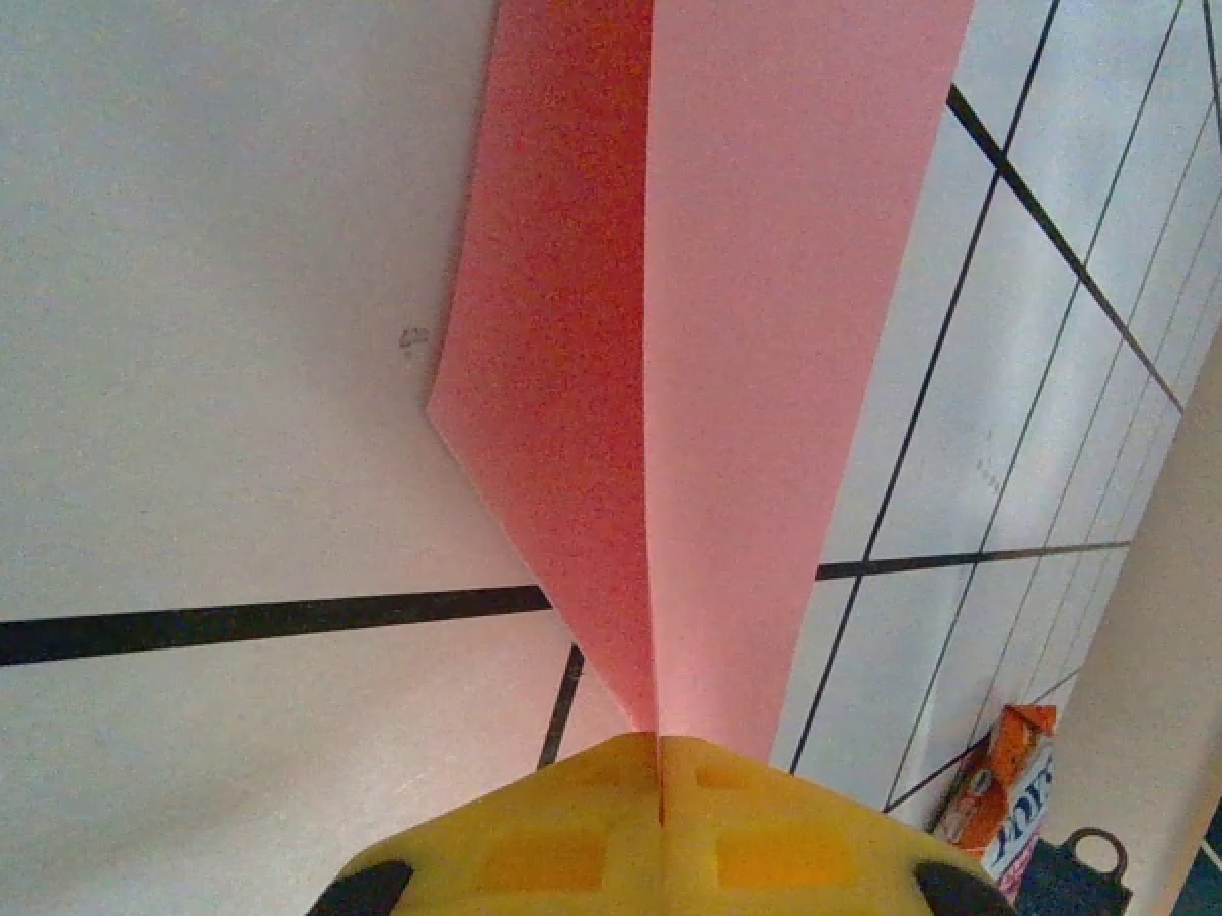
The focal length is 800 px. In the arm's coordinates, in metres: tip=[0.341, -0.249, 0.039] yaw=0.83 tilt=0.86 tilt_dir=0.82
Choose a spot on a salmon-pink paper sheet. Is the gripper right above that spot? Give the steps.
Salmon-pink paper sheet: at (704, 163)
Where the gripper would land: (495, 673)
Gap right in the picture ≈ 0.036 m
Gap up in the picture ≈ 0.063 m
Picture right, in the arm's axes = (cos(yaw), sin(yaw)) = (cos(0.83), sin(0.83)) = (0.675, 0.738)
Picture up, in the arm's axes = (-sin(yaw), cos(yaw)) = (-0.738, 0.675)
Move = gap right × picture right + gap up × picture up = 0.036 × (0.675, 0.738) + 0.063 × (-0.738, 0.675) = (-0.022, 0.069) m
Goal = tip + move = (0.341, -0.249) + (-0.022, 0.069) = (0.319, -0.180) m
Distance to move = √((-0.022)² + 0.069²) = 0.072 m
Lined up (within 0.02 m)? 0.072 ≥ 0.02, so no
